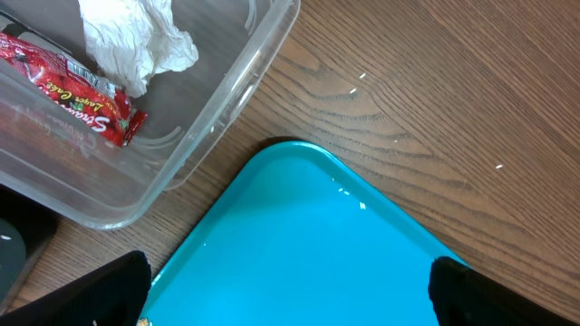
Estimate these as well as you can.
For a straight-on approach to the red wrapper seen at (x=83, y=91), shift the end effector 13.5 cm to the left and 3.1 cm up.
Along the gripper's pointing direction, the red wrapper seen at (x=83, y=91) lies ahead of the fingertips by 12.1 cm.
